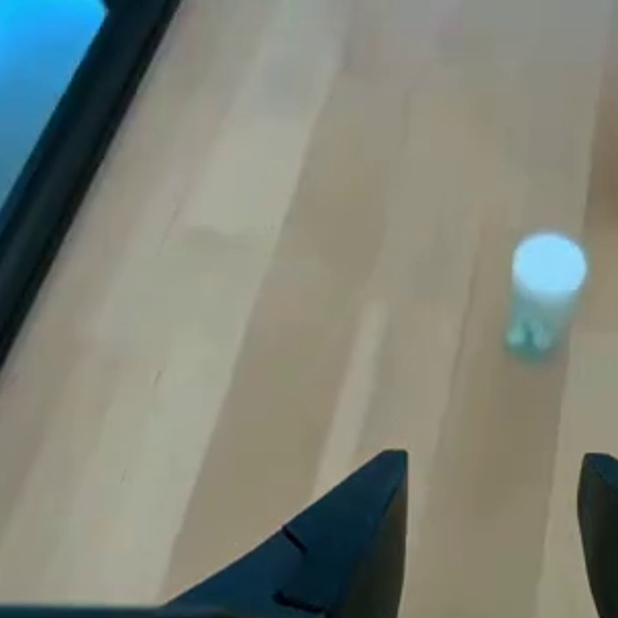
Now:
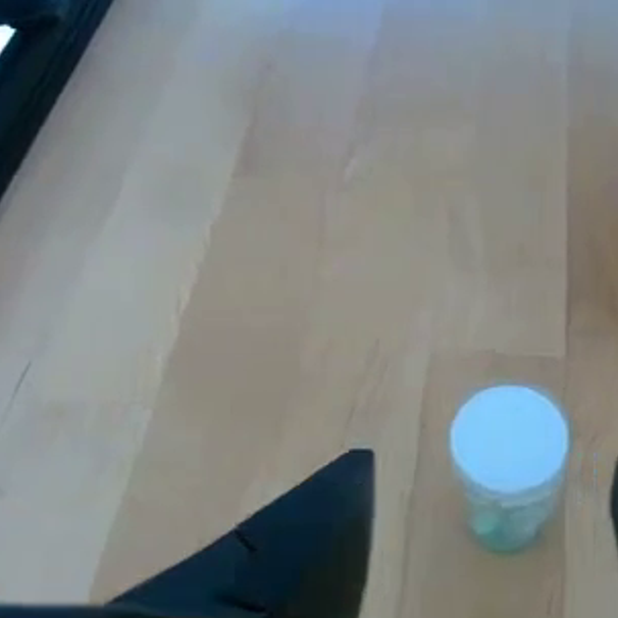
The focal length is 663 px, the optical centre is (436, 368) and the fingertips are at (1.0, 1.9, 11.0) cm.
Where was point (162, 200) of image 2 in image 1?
[277, 87]
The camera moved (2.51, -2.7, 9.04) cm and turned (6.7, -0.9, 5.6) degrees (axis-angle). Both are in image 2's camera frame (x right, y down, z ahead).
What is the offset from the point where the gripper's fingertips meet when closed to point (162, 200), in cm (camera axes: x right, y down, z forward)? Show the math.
In image 1: (277, 87)
Lens distortion: small
Corrected for the turn = (277, 87) rotated by (-6.7, 0.9, -5.6) degrees = (272, 191)
Parallax in x = 272 − 162 = 110 px
Pixels from centre = 272 − 436 = -164 px
Depth = (focal length × move right − pixels from centre × move ahead) / parallax = (663 × 2.51 − (-164) × 9.04) / 110 = (1664.13 − (-1482.56)) / 110 = 3146.69 / 110 = 28.6 cm
Right of the camera = (x − centre x) × depth / focal length = (162 − 436) × 28.6 / 663 = -11.8 cm
Down from the camera = (y − centre y) × depth / focal length = (200 − 368) × 28.6 / 663 = -7.2 cm
From the fingertips = (right, down, depth) − fingertips = (-11.8, -7.2, 28.6) − (1.0, 1.9, 11.0) = (-12.8, -9.1, 17.6) cm
Would the fingertips close on that exact spot? no
